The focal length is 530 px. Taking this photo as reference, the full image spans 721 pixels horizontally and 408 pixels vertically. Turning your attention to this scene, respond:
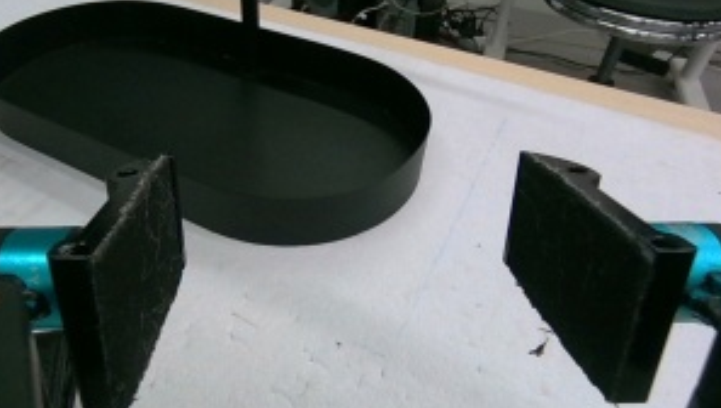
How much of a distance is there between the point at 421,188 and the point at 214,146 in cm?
12.1

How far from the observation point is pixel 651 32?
0.887m

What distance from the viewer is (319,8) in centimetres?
162.9

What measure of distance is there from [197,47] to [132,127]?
10.4cm

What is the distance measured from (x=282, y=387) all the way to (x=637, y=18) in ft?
2.969

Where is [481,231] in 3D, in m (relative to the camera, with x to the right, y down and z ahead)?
(0.059, 0.014, 0.269)

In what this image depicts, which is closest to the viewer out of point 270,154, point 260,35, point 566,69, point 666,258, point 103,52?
point 666,258

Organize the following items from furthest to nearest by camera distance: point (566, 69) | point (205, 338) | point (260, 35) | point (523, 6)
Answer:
1. point (523, 6)
2. point (566, 69)
3. point (260, 35)
4. point (205, 338)

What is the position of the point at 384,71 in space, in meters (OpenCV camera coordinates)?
(0.014, -0.081, 0.328)

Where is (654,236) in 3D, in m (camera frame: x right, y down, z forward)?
(0.042, 0.005, 0.082)

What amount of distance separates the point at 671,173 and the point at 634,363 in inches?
10.87

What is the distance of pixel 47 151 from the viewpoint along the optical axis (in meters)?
0.280

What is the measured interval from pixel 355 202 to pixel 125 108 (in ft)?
0.598

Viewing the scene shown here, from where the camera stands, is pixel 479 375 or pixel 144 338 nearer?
pixel 144 338

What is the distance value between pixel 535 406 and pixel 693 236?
13.0 centimetres

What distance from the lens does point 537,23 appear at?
6.964ft

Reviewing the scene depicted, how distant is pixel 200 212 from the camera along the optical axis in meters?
0.246

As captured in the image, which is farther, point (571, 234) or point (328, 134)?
point (328, 134)

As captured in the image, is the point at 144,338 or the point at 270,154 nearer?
the point at 144,338

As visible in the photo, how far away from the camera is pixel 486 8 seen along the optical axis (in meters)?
2.104

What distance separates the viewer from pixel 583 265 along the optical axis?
0.305ft

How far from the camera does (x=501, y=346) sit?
218 mm

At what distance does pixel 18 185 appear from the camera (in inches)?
10.36
